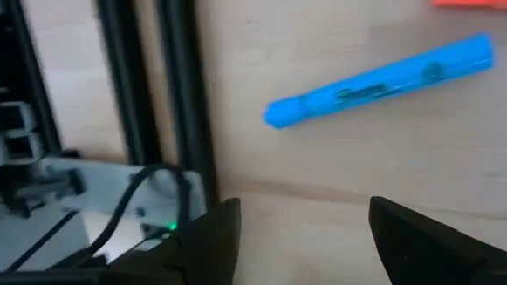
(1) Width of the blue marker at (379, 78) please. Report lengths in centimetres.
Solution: 1.6 cm.
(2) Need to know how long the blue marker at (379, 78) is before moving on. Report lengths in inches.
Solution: 4.9 in.
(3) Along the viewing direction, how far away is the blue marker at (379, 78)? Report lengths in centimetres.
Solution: 14.7 cm.
